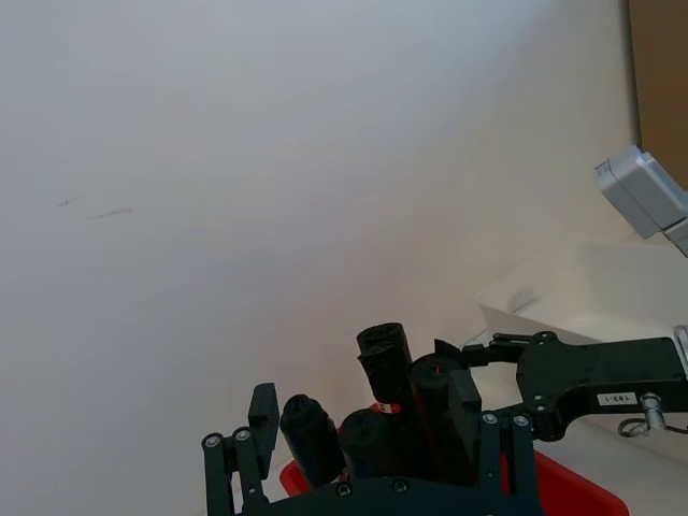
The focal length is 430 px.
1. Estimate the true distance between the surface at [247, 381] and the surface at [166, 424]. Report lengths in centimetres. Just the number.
9.4
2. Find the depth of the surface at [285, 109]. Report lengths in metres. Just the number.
0.476
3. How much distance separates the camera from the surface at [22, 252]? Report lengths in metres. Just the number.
0.377
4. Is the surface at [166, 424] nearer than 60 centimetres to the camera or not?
Yes
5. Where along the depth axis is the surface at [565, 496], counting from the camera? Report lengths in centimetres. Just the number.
31.1
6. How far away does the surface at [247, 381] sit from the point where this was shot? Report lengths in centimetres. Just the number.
48.5
